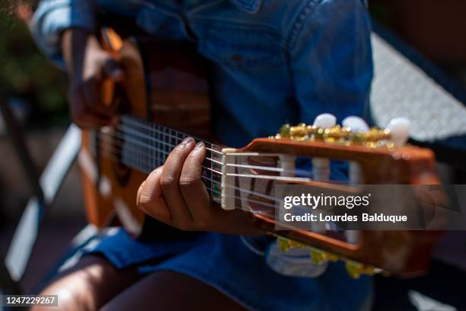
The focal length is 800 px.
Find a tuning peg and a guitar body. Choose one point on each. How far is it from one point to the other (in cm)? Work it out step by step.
Tuning peg: at (399, 130), depth ≈ 66.6 cm
Guitar body: at (151, 100), depth ≈ 107.3 cm
Offset in the image plane ≈ 25.4 cm
Depth offset = 107.3 - 66.6 = 40.7 cm
Distance = √(offset in the image plane² + depth offset²) = √(25.4² + 40.7²) = 48.0 cm
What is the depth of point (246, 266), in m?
0.97
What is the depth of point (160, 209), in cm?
79.1
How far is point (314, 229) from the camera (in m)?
0.71
